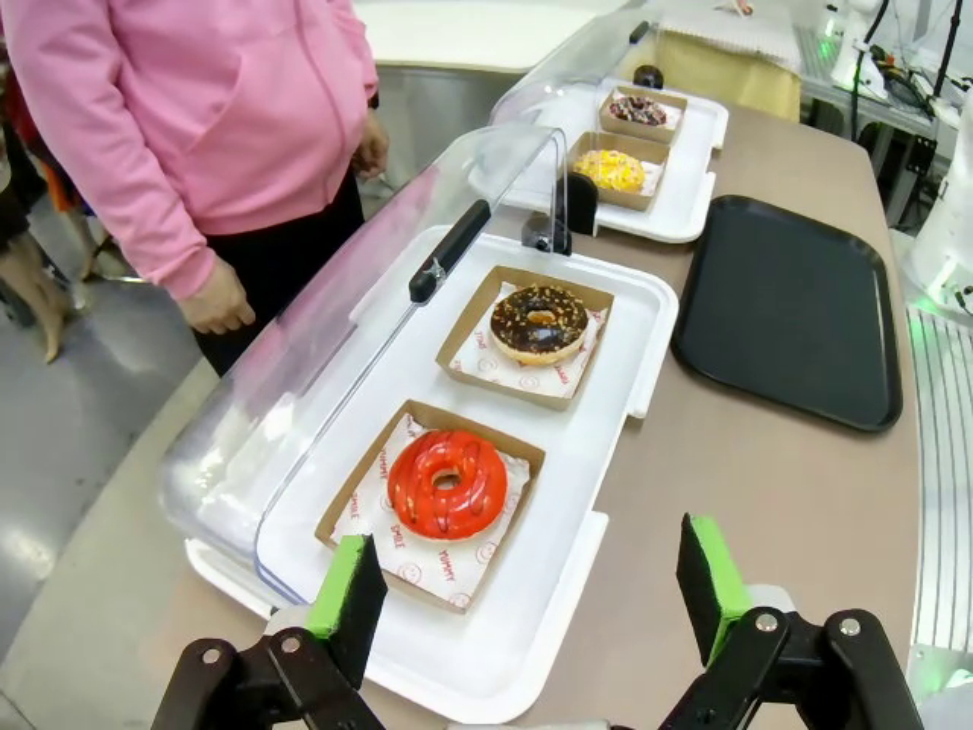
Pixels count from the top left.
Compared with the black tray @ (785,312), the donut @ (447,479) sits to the left in the photo.
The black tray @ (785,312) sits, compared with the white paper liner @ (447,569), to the right in the photo.
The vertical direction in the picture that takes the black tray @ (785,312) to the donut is down.
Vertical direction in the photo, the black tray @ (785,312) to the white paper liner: down.
